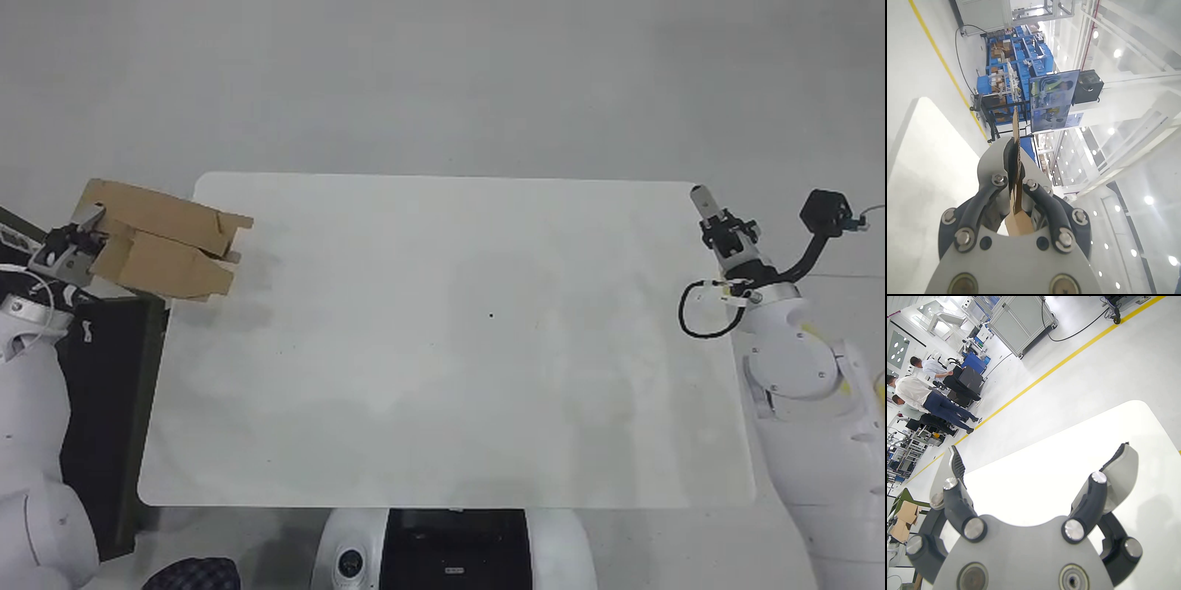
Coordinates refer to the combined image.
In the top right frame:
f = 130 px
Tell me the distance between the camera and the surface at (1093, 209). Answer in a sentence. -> The estimated depth of the surface at (1093, 209) from the camera is 21.3 ft.
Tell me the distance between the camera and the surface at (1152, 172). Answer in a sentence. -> The estimated depth of the surface at (1152, 172) from the camera is 13.8 ft.
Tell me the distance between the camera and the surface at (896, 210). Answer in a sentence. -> The estimated depth of the surface at (896, 210) from the camera is 0.4 ft.
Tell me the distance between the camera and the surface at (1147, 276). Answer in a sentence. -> The estimated depth of the surface at (1147, 276) from the camera is 13.1 ft.
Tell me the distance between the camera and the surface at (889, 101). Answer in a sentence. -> The estimated depth of the surface at (889, 101) from the camera is 2.2 ft.
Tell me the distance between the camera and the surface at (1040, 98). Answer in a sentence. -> The estimated depth of the surface at (1040, 98) from the camera is 8.0 ft.
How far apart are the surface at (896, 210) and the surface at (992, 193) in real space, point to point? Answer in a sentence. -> Between the surface at (896, 210) and the surface at (992, 193), the distance is 0.5 ft.
